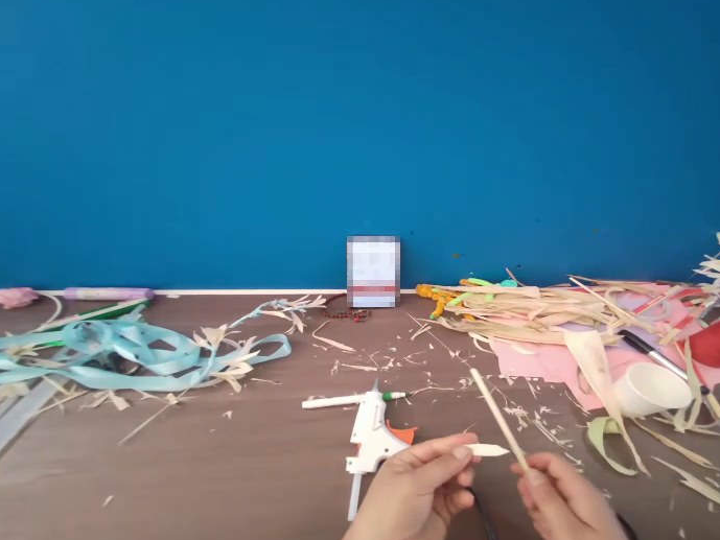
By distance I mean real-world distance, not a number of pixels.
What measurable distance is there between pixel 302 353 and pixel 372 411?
150 mm

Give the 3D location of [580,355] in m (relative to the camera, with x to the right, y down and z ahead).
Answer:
(0.304, 0.157, 0.419)

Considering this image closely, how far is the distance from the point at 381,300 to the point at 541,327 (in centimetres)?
25.1

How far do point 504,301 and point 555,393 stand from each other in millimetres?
187

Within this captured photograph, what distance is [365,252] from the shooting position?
0.480 meters

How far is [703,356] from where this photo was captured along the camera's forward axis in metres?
0.412

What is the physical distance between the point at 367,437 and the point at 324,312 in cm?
24.8

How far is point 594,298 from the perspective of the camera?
496 millimetres

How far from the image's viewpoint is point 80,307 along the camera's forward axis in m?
0.566

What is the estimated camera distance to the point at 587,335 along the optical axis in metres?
0.432

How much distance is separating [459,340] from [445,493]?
25.6 centimetres

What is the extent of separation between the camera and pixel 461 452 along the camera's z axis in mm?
254

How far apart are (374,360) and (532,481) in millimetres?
252

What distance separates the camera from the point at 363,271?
484 millimetres

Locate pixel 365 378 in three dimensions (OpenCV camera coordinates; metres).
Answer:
(0.008, 0.187, 0.435)

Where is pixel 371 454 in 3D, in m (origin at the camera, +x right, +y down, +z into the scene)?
(0.011, 0.248, 0.333)

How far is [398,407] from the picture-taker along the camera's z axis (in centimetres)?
39.5

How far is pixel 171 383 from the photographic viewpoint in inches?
16.89

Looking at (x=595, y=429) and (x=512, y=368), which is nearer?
(x=595, y=429)
